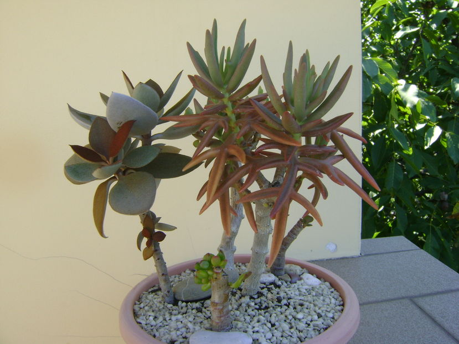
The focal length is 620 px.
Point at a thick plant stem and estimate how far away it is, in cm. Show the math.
Pixel: (259, 247)
Opposite edges: (251, 293), (266, 203)
Apparent span = sqrt((266 - 251)**2 + (293 - 203)**2) = 91 px
Real span ~ 13.1 cm
Depth = focal length * real span / apparent span = 620 * 13.1 / 91 = 89.3 cm
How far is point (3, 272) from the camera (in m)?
1.209
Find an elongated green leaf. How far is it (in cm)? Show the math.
Pixel: (101, 204)
Opposite edges: (100, 235), (107, 179)
Apparent span = sqrt((107 - 100)**2 + (235 - 179)**2) = 56 px
Real span ~ 6.9 cm
Depth = focal length * real span / apparent span = 620 * 6.9 / 56 = 76.4 cm
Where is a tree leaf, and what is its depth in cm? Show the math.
Pixel: (168, 166)
Opposite edges: (139, 169), (199, 164)
Apparent span = sqrt((199 - 139)**2 + (169 - 164)**2) = 60 px
Real span ~ 7.6 cm
Depth = focal length * real span / apparent span = 620 * 7.6 / 60 = 78.5 cm
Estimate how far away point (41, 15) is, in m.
1.149
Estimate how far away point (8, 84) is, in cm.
115.2
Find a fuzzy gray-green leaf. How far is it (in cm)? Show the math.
Pixel: (133, 193)
Opposite edges: (112, 207), (154, 180)
Apparent span = sqrt((154 - 112)**2 + (207 - 180)**2) = 50 px
Real span ~ 5.9 cm
Depth = focal length * real span / apparent span = 620 * 5.9 / 50 = 73.2 cm
